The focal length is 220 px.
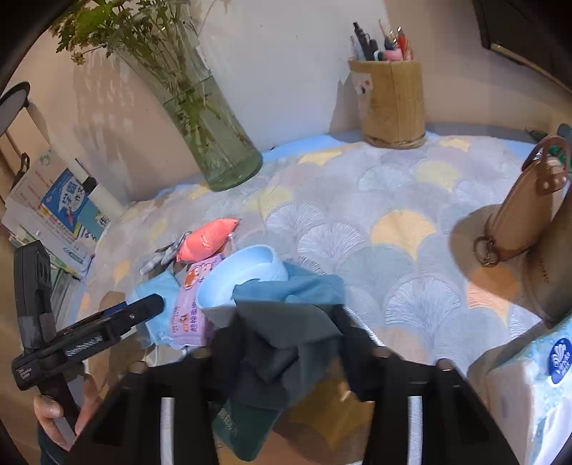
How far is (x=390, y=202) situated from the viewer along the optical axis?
18.8 centimetres

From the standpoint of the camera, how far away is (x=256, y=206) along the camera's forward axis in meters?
0.245

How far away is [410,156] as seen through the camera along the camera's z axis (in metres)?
0.213

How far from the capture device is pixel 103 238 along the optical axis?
34.7 centimetres

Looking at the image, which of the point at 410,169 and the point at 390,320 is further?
the point at 410,169

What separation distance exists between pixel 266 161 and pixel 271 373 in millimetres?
294

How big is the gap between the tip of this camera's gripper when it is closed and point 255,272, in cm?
5.3

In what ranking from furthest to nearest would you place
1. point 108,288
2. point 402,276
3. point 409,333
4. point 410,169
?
point 108,288, point 410,169, point 402,276, point 409,333

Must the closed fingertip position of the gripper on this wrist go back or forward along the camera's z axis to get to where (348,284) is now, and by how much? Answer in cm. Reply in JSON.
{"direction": "forward", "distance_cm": 3.1}

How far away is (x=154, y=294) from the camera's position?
0.188m

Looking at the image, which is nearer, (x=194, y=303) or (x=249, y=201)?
(x=194, y=303)

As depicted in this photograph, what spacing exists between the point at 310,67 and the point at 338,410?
0.377 meters

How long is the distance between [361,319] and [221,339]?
0.096 meters

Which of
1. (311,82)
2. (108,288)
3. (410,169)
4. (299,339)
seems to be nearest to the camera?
(299,339)

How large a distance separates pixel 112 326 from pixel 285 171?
0.824ft

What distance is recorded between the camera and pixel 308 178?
24.3cm

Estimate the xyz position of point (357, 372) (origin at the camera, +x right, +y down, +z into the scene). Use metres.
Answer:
(0.028, 0.048, 0.077)

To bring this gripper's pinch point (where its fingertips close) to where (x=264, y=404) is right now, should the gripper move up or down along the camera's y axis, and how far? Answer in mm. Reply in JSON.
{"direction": "down", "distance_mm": 41}

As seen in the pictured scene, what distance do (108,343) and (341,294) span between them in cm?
18.1

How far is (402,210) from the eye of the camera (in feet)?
0.586

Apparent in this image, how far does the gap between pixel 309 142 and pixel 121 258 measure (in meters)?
0.368

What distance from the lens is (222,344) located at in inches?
3.38

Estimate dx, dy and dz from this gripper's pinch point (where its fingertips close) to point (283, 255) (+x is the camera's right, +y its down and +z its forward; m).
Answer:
(-0.005, -0.035, 0.065)

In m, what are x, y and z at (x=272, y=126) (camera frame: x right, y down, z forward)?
(-0.024, -0.203, 0.311)

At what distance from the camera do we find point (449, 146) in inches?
8.03

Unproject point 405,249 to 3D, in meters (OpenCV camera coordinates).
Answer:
(0.093, -0.003, 0.158)

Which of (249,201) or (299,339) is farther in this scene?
(249,201)
